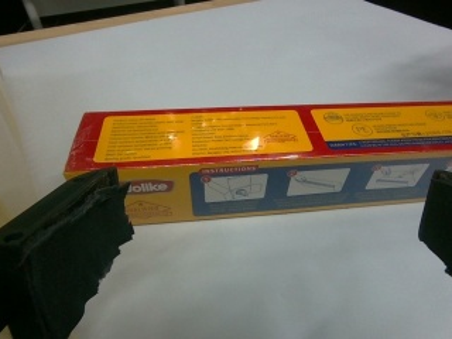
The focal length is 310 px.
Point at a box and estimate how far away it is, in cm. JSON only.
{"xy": [311, 151], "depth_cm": 17.9}
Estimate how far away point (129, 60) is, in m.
0.364
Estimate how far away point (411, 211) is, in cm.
22.1
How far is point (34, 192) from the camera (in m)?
0.215
